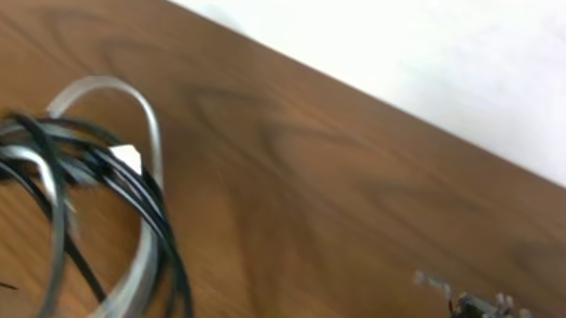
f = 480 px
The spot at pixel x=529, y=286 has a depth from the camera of 16.6 in.
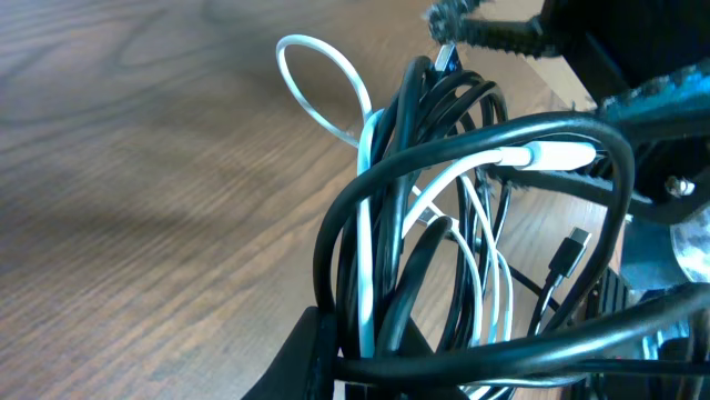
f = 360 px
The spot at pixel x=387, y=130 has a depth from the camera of 3.9 in.
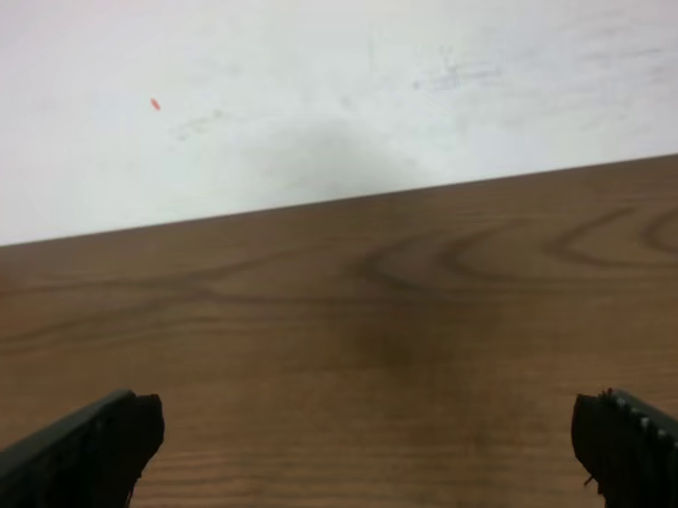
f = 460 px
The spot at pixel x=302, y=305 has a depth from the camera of 19.0 in.
